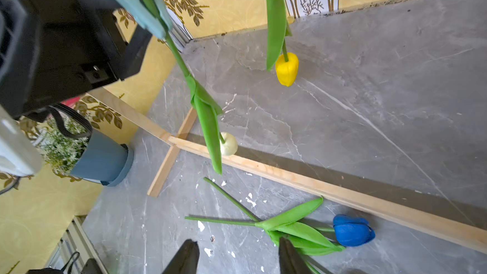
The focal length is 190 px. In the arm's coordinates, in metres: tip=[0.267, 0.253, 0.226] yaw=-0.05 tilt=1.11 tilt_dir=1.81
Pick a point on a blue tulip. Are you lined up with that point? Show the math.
Blue tulip: at (352, 231)
Where the gripper would land if lowered straight down: (313, 263)
Error right in the image ≈ 0.057 m
Error up in the image ≈ 0.029 m
Image right, in the arm's axes = (cos(yaw), sin(yaw)) = (cos(-0.05), sin(-0.05)) = (0.999, -0.050)
Image up, in the arm's axes = (-sin(yaw), cos(yaw)) = (0.050, 0.999)
Move = error right × image right + error up × image up = 0.057 × (0.999, -0.050) + 0.029 × (0.050, 0.999) = (0.058, 0.026) m
New position = tip + move = (0.267, 0.253) + (0.058, 0.026) = (0.325, 0.279) m
Length of the move = √(0.058² + 0.026²) = 0.064 m
Lined up (within 0.02 m)? 0.064 ≥ 0.02, so no
